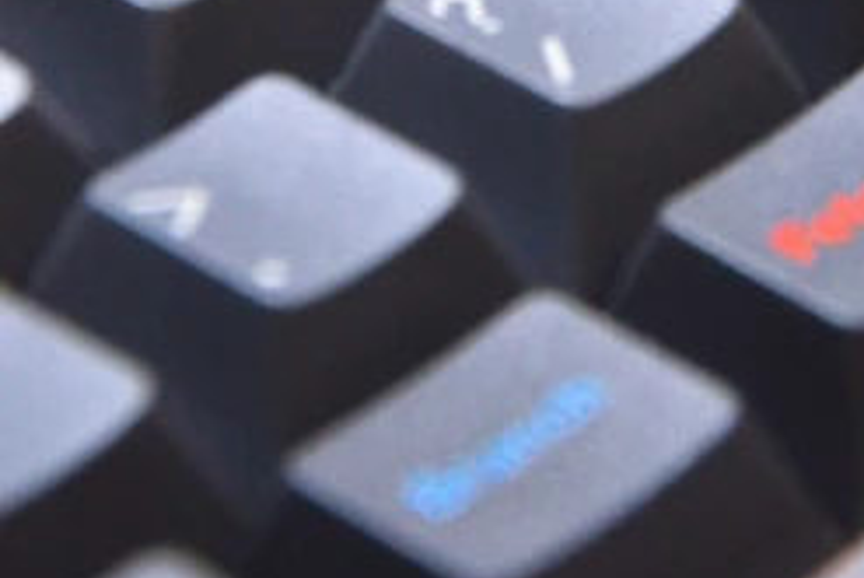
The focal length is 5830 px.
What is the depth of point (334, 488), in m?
0.241
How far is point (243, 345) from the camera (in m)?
0.246
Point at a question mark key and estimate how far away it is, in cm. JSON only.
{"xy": [571, 82], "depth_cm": 25.5}
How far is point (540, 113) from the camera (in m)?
0.254
